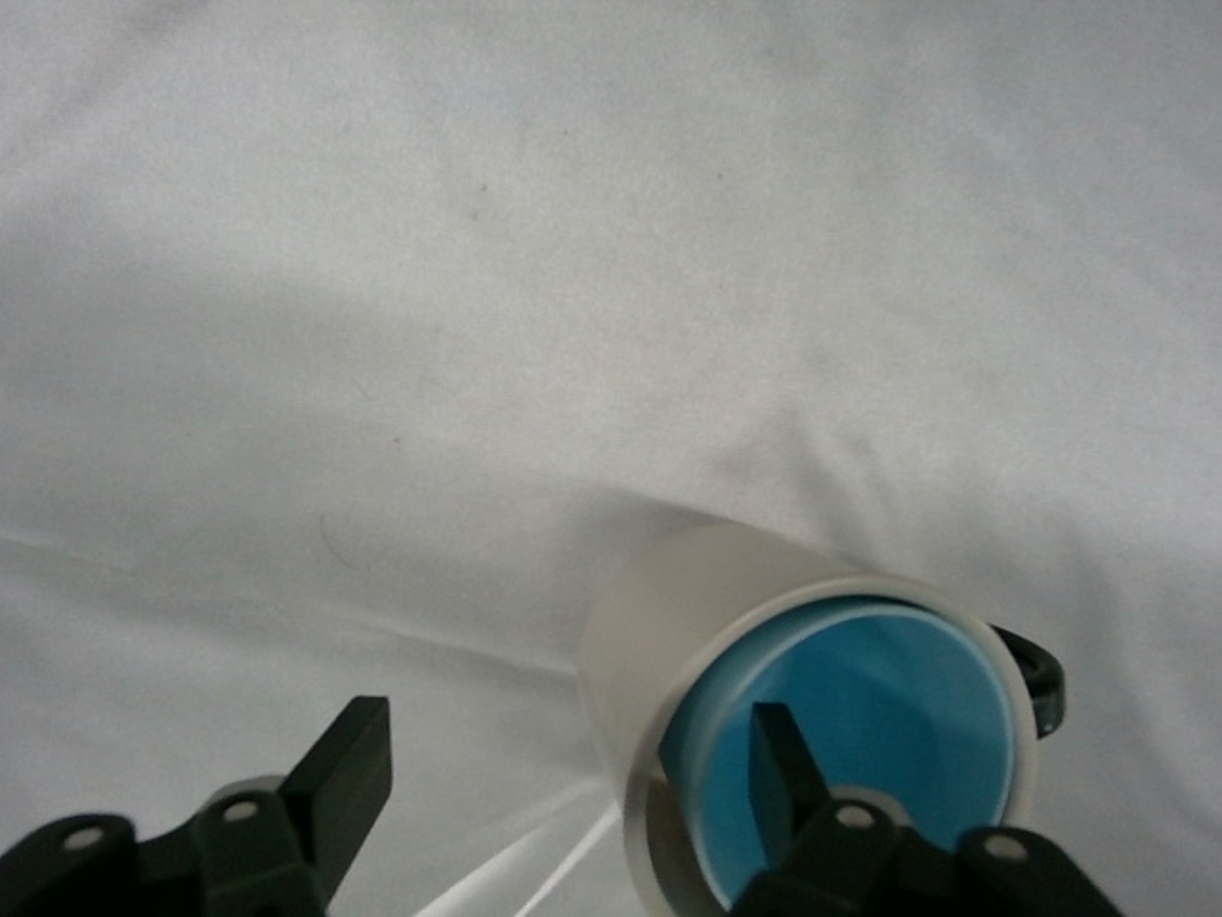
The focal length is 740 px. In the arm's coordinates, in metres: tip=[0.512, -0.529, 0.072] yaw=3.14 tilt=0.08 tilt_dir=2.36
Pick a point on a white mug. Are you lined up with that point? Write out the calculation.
White mug: pixel (642, 650)
Spot straight below the gripper: (570, 626)
Error right in the image ~ 0.019 m
Error up in the image ~ 0.011 m (as if seen from straight overhead; perspective puts the point's pixel below the landing spot)
Image right, in the arm's axes = (cos(yaw), sin(yaw)) = (cos(3.14), sin(3.14)) = (-1.000, 0.002)
Image up, in the arm's axes = (-sin(yaw), cos(yaw)) = (-0.002, -1.000)
Move = error right * image right + error up * image up = 0.019 * (-1.000, 0.002) + 0.011 * (-0.002, -1.000) = (-0.019, -0.011) m
Target = tip + move = (0.512, -0.529) + (-0.019, -0.011) = (0.493, -0.540) m
Length of the move = sqrt((-0.019)**2 + (-0.011)**2) = 0.022 m
Lined up (within 0.02 m)? 0.022 >= 0.02, so no
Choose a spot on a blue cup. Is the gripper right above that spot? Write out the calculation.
Blue cup: pixel (860, 744)
Spot straight below the gripper: (570, 626)
Error right in the image ~ 0.082 m
Error up in the image ~ -0.026 m
Image right, in the arm's axes = (cos(yaw), sin(yaw)) = (cos(3.14), sin(3.14)) = (-1.000, 0.002)
Image up, in the arm's axes = (-sin(yaw), cos(yaw)) = (-0.002, -1.000)
Move = error right * image right + error up * image up = 0.082 * (-1.000, 0.002) + (-0.026) * (-0.002, -1.000) = (-0.082, 0.026) m
Target = tip + move = (0.512, -0.529) + (-0.082, 0.026) = (0.430, -0.503) m
Length of the move = sqrt((-0.082)**2 + 0.026**2) = 0.086 m
Lined up (within 0.02 m)? 0.086 >= 0.02, so no
